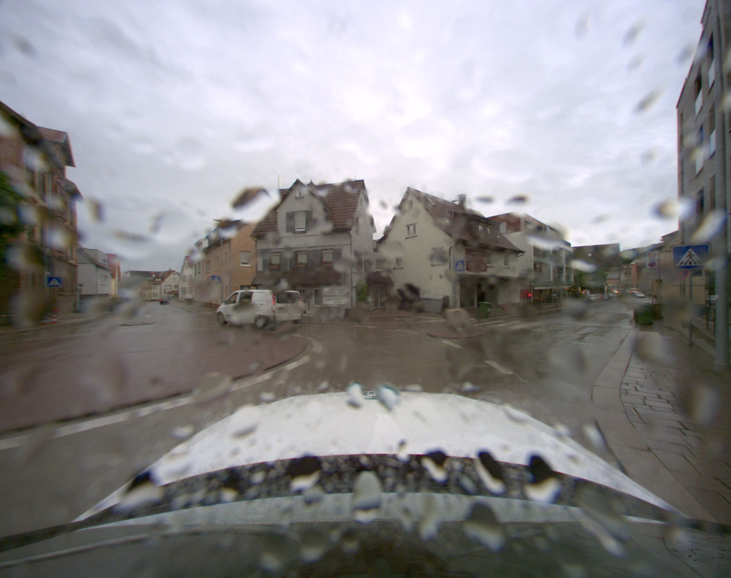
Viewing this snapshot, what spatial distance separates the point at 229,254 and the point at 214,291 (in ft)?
27.4

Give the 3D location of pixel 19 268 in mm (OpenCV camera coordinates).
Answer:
(-21630, -1137, 16868)

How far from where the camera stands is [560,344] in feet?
27.2

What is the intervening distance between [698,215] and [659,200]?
39.6ft

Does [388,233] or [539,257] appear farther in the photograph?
[539,257]

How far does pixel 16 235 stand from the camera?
1478cm

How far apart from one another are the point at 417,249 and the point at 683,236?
18.5m

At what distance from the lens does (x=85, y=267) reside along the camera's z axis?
35088 millimetres

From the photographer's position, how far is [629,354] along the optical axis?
656 centimetres

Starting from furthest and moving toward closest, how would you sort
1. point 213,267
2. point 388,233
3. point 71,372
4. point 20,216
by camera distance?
point 213,267, point 388,233, point 20,216, point 71,372

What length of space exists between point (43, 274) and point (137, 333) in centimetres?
1954

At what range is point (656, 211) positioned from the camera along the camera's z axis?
8.96 metres

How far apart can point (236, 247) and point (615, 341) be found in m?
26.3

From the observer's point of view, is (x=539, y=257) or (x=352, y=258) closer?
(x=352, y=258)

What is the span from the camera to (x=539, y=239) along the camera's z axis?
34.7 m

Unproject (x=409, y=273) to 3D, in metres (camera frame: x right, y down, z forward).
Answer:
(3.33, -1.21, 23.61)

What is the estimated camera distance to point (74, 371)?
196 inches

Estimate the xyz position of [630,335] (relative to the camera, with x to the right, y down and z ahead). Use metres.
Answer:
(10.04, 1.82, 10.56)

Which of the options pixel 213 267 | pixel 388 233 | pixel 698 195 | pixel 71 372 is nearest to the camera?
pixel 71 372

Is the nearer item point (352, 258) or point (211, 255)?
point (352, 258)

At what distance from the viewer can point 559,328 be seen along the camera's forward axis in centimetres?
1228

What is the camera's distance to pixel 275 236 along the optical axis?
62.2ft

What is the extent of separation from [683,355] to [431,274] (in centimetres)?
1572
